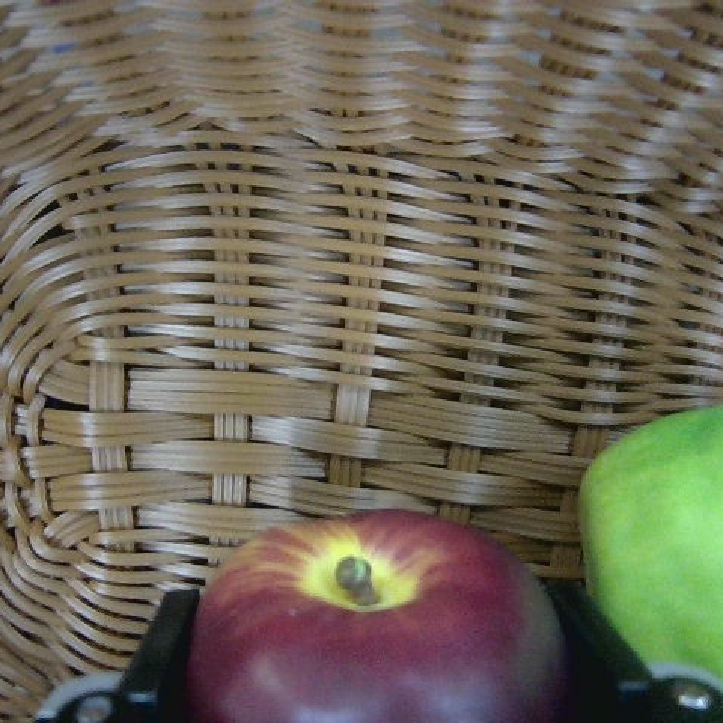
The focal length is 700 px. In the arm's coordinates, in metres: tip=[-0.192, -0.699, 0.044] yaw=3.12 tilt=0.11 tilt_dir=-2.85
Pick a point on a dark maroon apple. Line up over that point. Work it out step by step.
Dark maroon apple: at (386, 616)
Going straight down, the gripper lands at: (369, 613)
Gap right in the image: about -0.001 m
Gap up in the image: about 0.013 m
Image right, in the arm's axes = (cos(yaw), sin(yaw)) = (cos(3.12), sin(3.12)) = (-1.000, 0.022)
Image up, in the arm's axes = (-sin(yaw), cos(yaw)) = (-0.022, -1.000)
Move = gap right * image right + gap up * image up = -0.001 * (-1.000, 0.022) + 0.013 * (-0.022, -1.000) = (0.001, -0.013) m
New position = tip + move = (-0.192, -0.699) + (0.001, -0.013) = (-0.191, -0.712) m
Distance to move = sqrt(0.001^2 + (-0.013)^2) = 0.013 m
Lined up before the move (within 0.02 m)? 0.013 < 0.02, so yes
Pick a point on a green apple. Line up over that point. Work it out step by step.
Green apple: at (687, 505)
Going straight down, the gripper lands at: (369, 613)
Gap right in the image: about 0.067 m
Gap up in the image: about 0.025 m
Image right, in the arm's axes = (cos(yaw), sin(yaw)) = (cos(3.12), sin(3.12)) = (-1.000, 0.022)
Image up, in the arm's axes = (-sin(yaw), cos(yaw)) = (-0.022, -1.000)
Move = gap right * image right + gap up * image up = 0.067 * (-1.000, 0.022) + 0.025 * (-0.022, -1.000) = (-0.068, -0.024) m
New position = tip + move = (-0.192, -0.699) + (-0.068, -0.024) = (-0.260, -0.723) m
Distance to move = sqrt((-0.068)^2 + (-0.024)^2) = 0.072 m
Lined up before the move (within 0.02 m)? 0.072 >= 0.02, so no
